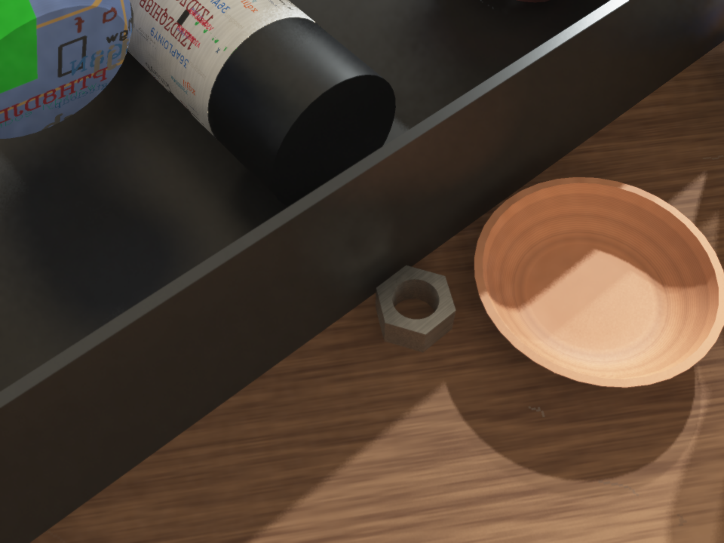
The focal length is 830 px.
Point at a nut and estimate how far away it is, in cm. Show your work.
Pixel: (421, 290)
Opposite edges: (376, 298), (453, 319)
Span in the image = √((453 − 376)² + (319 − 298)²) = 80 px
Real span ≈ 2.9 cm
Depth = focal length × real span ÷ span in the image = 830 × 2.9 ÷ 80 = 30.1 cm
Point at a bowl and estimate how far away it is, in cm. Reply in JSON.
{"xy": [600, 282], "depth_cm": 31.1}
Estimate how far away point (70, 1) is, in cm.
25.6
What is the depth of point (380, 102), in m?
0.311
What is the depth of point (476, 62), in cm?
37.8
